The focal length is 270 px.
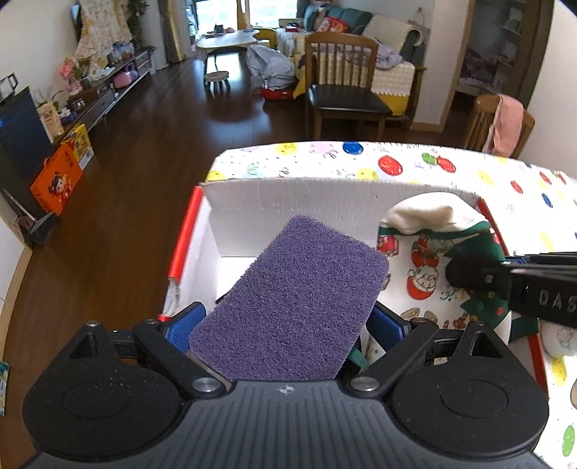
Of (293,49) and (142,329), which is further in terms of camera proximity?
(293,49)

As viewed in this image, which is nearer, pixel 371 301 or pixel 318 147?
pixel 371 301

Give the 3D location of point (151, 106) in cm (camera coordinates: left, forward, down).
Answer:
(139.8, 229.8, -137.0)

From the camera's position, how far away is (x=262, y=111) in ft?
6.761

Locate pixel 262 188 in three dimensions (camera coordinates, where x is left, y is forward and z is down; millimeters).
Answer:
(21, 229, -43)

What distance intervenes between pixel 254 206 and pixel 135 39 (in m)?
4.225

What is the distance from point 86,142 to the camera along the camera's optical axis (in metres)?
1.655

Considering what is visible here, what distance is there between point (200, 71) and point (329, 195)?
368.0 centimetres

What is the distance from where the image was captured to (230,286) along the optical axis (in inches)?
10.99

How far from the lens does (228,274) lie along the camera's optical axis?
287 mm

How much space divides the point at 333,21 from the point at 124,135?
8.203 feet

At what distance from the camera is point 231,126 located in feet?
6.249

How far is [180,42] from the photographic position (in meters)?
3.322

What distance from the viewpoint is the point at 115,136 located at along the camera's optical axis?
194.5cm

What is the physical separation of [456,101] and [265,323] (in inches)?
130.23

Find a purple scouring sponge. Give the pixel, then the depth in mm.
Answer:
(292, 307), 116 mm

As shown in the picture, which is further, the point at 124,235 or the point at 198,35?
the point at 198,35

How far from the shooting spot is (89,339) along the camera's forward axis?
0.071 m
